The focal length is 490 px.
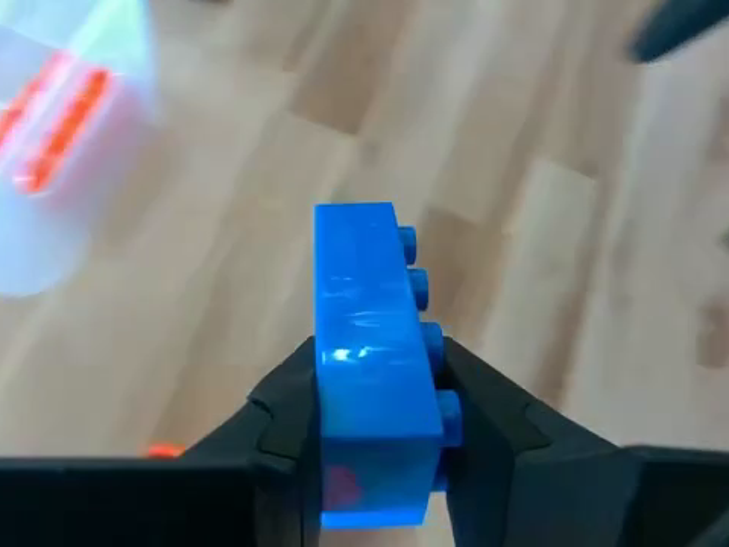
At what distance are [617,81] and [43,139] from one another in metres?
0.300

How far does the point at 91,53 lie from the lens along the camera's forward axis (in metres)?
0.237

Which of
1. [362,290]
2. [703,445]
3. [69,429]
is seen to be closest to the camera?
[362,290]

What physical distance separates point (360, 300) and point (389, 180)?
15.5 cm

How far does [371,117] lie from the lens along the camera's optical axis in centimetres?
25.1

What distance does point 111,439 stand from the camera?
0.190 metres

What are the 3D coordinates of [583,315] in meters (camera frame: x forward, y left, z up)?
(0.237, -0.103, -0.020)

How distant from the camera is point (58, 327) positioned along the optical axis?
0.199 m

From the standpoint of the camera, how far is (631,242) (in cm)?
25.2

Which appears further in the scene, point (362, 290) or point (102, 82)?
point (102, 82)

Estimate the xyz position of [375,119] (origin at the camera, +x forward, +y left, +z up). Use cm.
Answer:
(25.1, -0.5, 7.8)

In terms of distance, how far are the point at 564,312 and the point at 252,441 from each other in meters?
0.205

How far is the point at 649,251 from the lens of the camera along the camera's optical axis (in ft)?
0.828

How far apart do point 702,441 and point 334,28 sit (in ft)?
0.883

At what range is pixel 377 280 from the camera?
0.101m

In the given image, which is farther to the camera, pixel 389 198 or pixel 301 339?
pixel 389 198

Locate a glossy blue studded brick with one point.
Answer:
[374,357]

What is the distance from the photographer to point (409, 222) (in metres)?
0.238
